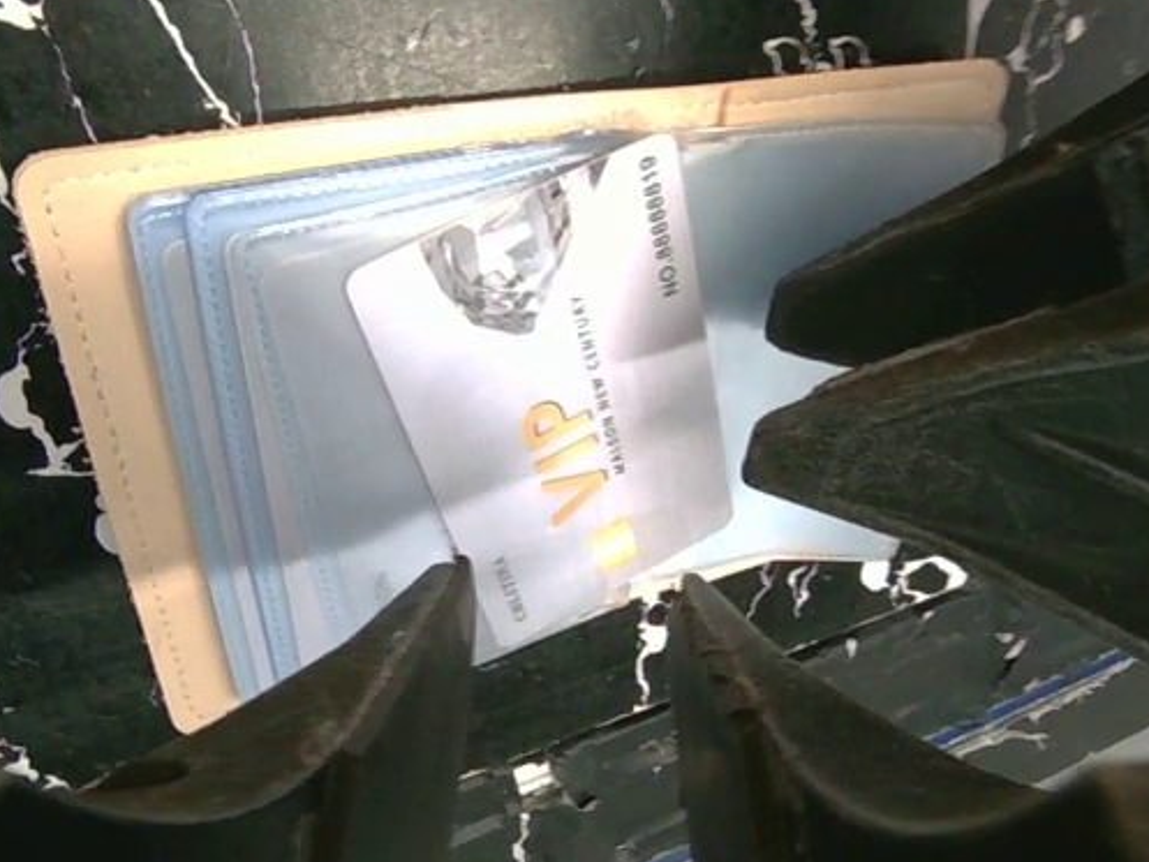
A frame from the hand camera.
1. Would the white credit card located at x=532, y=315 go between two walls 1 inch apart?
No.
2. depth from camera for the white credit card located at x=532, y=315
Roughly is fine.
Looks like 16 centimetres.
